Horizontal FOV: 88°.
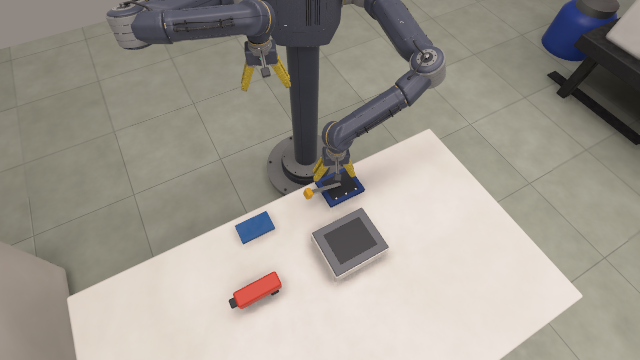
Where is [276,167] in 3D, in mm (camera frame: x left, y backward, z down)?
(297, -2253, -85)

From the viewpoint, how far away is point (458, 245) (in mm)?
1222

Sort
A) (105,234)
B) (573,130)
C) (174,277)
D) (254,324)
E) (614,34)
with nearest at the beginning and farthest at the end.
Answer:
(254,324) < (174,277) < (105,234) < (614,34) < (573,130)

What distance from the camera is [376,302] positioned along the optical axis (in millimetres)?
1113

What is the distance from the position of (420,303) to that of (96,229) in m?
1.966

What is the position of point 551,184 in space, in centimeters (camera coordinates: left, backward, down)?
(-160.2, -228.2, 3.1)

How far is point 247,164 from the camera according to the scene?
2315 mm

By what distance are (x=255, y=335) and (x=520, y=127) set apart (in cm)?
246.6

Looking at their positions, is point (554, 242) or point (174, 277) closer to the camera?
point (174, 277)

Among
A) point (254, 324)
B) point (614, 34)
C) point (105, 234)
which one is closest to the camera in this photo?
point (254, 324)

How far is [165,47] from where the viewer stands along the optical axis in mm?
2931

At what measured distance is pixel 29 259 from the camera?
163.6 cm

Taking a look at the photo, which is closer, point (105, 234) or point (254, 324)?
point (254, 324)

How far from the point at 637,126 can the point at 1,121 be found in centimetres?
485.6

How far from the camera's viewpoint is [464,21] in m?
3.215

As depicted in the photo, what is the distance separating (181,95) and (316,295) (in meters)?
2.156

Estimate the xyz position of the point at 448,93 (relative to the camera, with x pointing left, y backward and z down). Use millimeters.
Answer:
(-1056, -2710, -711)

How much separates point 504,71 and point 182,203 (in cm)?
281.6

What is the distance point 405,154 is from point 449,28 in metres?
2.349

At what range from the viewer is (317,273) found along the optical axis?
45.63 inches

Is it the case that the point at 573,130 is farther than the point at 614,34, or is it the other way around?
the point at 573,130

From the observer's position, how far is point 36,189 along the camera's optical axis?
85.87 inches

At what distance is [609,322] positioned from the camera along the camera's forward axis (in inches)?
72.05
